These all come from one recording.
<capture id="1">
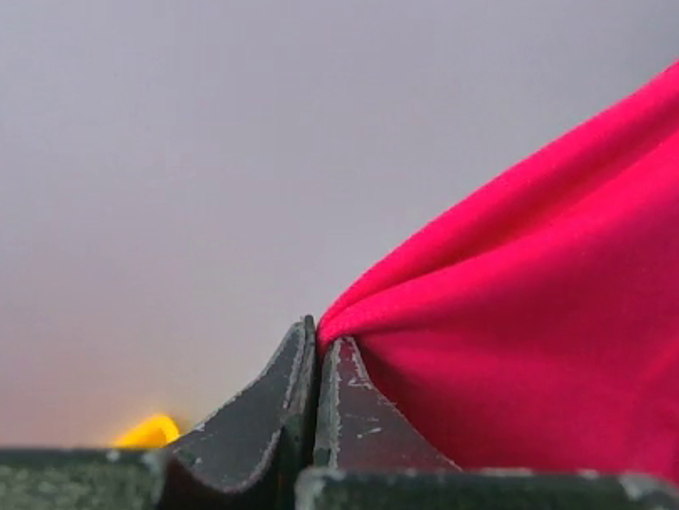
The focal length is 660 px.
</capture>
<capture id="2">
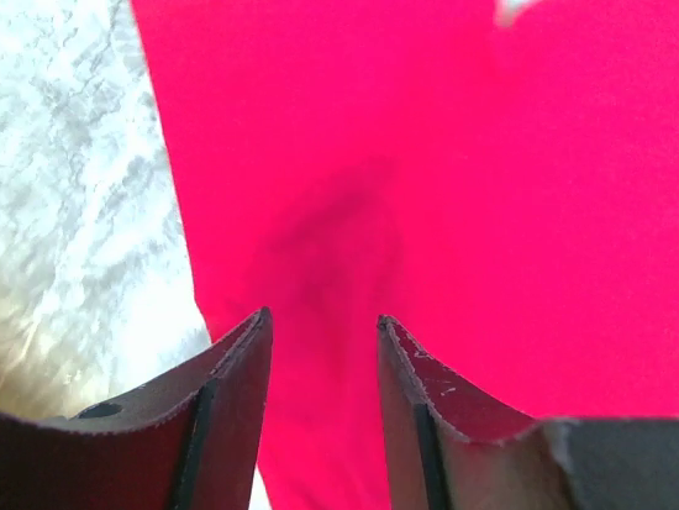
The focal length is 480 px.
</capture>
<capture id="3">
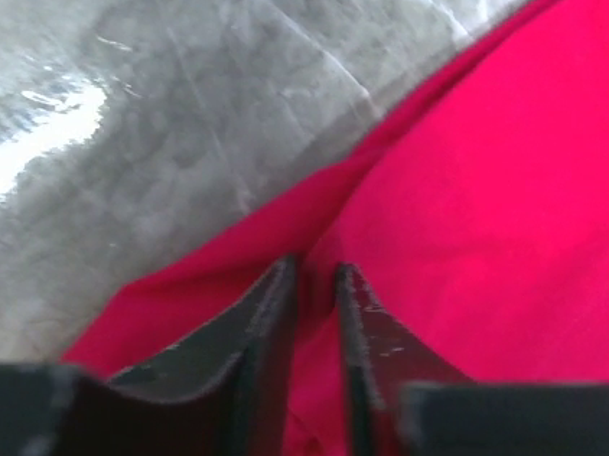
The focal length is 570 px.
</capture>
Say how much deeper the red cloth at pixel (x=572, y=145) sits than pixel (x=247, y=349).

8.5 centimetres.

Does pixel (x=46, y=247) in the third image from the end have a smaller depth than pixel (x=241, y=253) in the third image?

Nope.

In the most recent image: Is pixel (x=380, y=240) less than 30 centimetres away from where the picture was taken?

Yep.

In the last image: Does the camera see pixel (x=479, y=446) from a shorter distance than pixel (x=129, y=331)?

Yep.

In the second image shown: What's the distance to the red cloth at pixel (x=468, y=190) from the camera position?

25.0 centimetres.

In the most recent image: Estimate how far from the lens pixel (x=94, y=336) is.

15.5 centimetres.

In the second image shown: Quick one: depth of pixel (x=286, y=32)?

23.7 centimetres.

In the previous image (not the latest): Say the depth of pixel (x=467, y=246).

25.1 centimetres.

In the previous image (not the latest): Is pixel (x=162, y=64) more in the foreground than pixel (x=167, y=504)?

Nope.

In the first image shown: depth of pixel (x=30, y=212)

47.1 centimetres.

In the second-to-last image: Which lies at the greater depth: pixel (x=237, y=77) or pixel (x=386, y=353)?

Pixel (x=237, y=77).

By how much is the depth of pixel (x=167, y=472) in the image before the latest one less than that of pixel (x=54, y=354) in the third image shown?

9.5 centimetres.

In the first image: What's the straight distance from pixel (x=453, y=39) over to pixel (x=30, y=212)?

36.3 centimetres.

